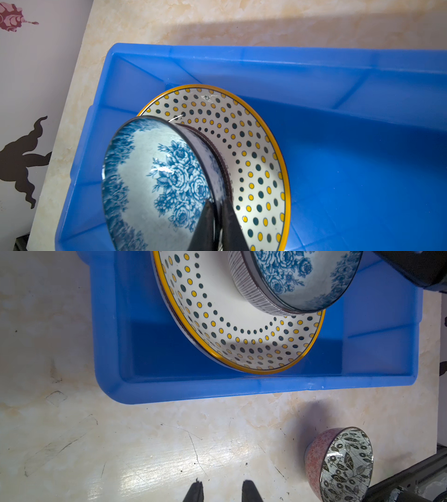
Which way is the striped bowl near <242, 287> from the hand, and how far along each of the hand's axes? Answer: 0.02 metres right, then 0.09 metres up, then 0.12 metres forward
